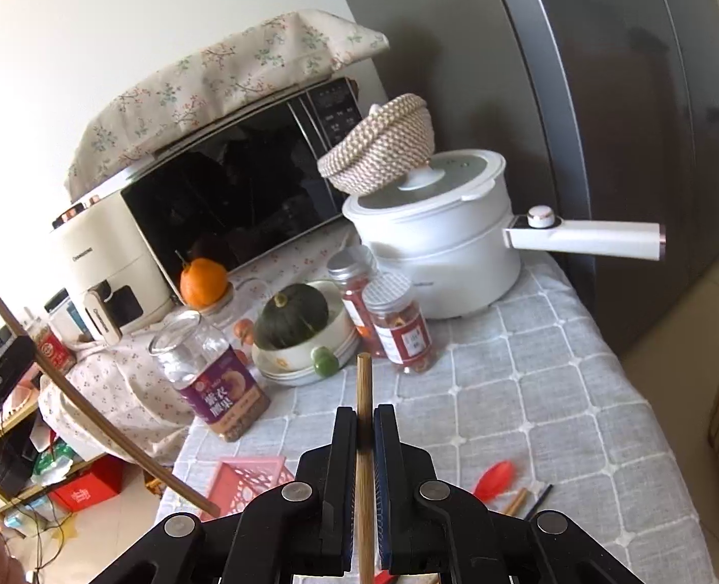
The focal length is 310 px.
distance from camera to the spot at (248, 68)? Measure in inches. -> It's about 21.1 in away.
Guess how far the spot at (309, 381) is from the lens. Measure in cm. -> 50.9 cm, roughly.
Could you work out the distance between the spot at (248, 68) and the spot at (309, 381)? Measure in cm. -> They're about 51.7 cm apart.
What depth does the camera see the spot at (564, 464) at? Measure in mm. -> That's 283 mm.
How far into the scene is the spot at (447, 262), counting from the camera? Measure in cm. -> The depth is 46.2 cm.
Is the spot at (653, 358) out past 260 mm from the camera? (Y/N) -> Y.
